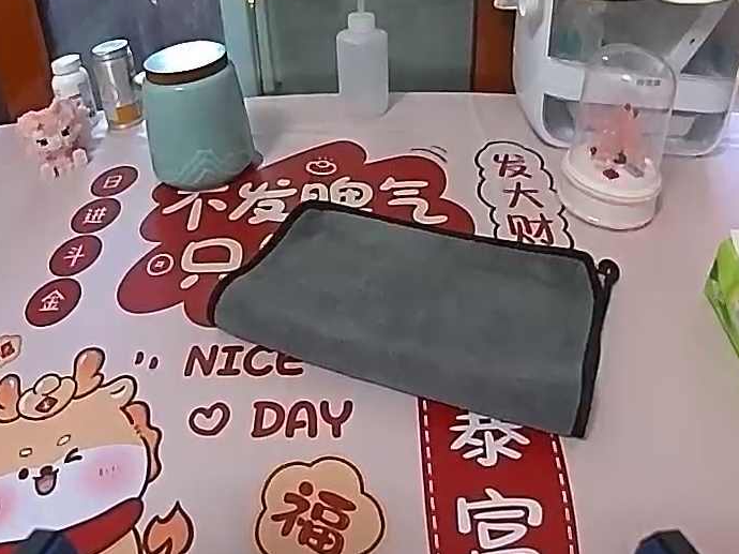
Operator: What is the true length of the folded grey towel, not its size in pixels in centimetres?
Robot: 30.1 cm end to end.
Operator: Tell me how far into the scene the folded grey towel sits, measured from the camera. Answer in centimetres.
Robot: The folded grey towel sits about 51.8 cm away.
